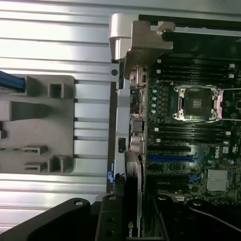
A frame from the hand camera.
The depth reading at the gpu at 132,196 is 131mm.
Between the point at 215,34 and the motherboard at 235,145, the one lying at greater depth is the motherboard at 235,145.
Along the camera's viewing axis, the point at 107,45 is 416mm out.
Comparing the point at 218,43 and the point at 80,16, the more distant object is the point at 80,16.
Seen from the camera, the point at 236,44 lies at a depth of 303mm.
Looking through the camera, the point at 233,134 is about 409mm away.
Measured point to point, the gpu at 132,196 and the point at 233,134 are 362mm apart.
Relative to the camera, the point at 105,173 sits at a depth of 427mm.
